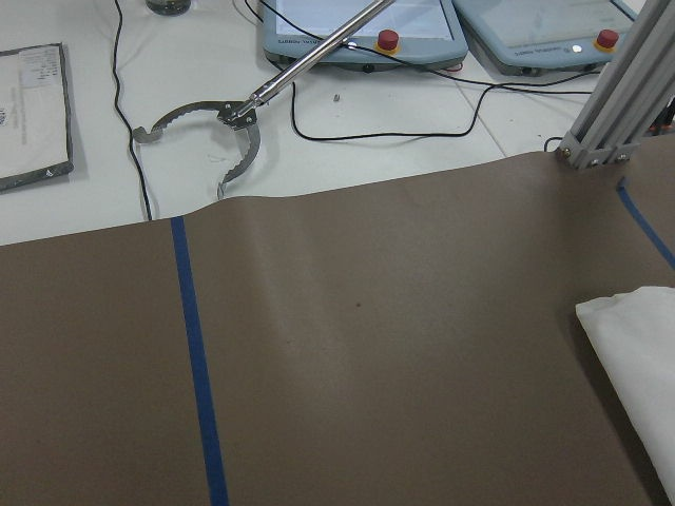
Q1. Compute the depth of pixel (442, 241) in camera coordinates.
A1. 41.1 cm

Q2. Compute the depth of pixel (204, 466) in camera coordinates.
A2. 29.7 cm

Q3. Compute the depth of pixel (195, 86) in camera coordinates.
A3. 66.7 cm

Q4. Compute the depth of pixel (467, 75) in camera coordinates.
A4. 73.1 cm

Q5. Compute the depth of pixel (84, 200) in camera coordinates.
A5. 54.0 cm

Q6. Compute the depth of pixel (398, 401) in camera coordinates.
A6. 33.0 cm

